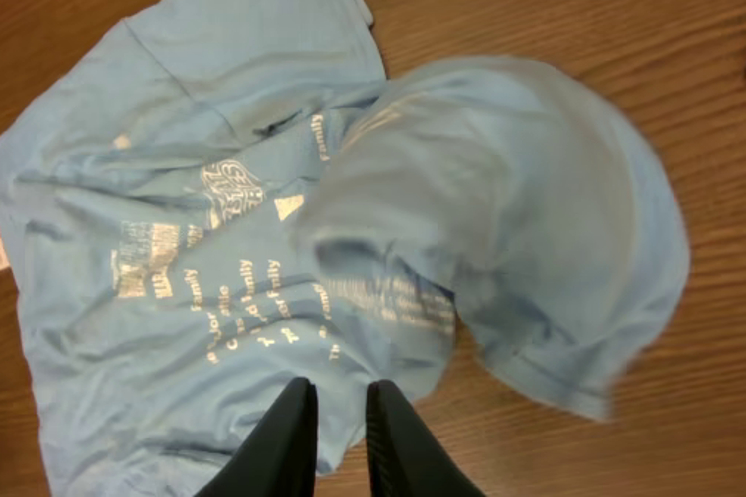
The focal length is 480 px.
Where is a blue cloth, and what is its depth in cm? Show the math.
Pixel: (152, 193)
Edge pixels: (16, 274), (643, 141)
Span in the image = √((643 − 16)² + (274 − 141)²) = 641 px
Actual span ≈ 48.9 cm
Depth = focal length × actual span ÷ span in the image = 480 × 48.9 ÷ 641 = 36.6 cm
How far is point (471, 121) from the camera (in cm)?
29.3
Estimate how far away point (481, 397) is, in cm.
32.6
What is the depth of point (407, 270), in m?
0.314
